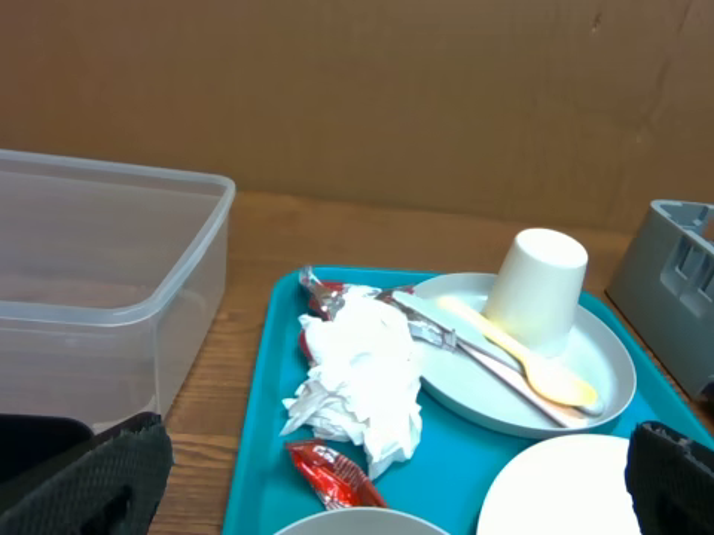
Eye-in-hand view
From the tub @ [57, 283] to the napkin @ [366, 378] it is 288 mm.
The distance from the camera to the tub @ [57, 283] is 416 mm.
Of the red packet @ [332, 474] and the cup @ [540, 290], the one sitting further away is the cup.
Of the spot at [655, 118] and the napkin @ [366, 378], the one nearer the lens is the napkin @ [366, 378].
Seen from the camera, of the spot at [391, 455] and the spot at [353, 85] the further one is the spot at [353, 85].
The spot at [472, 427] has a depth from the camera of 313 mm.
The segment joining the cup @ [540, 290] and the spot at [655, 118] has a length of 360 mm.
